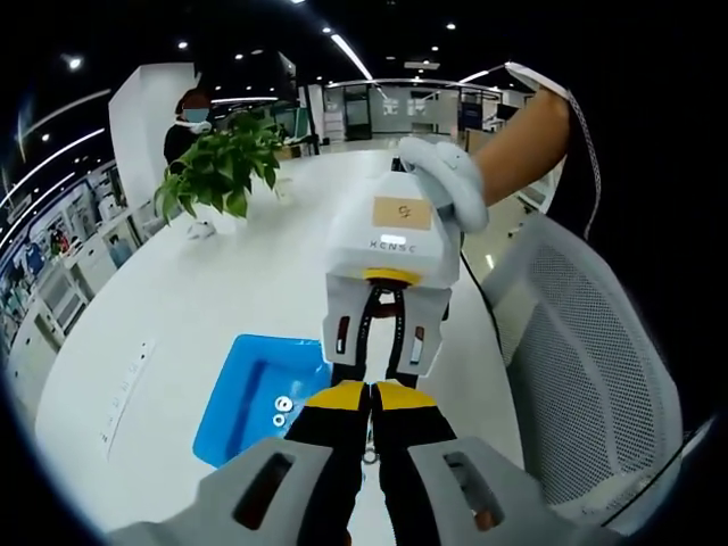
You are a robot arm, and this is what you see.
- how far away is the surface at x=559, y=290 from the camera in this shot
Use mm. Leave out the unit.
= 245
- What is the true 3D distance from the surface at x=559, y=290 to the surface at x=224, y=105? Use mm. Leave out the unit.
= 6529
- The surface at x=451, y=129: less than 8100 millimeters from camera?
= Yes.
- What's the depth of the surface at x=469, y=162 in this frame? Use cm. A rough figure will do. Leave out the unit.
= 10
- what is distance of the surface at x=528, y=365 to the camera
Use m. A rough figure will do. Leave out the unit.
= 0.27
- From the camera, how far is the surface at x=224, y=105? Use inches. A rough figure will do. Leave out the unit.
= 153
